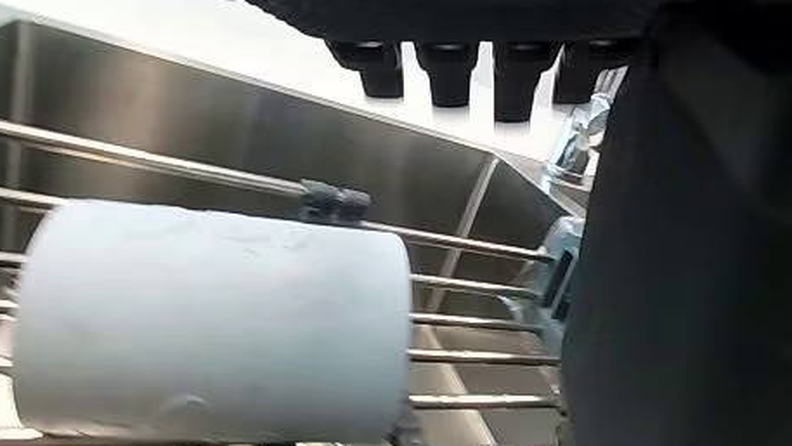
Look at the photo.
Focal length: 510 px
### open gripper how much for the white cup?
2.8 inches

### Quick one: depth of the white cup?
5.9 inches

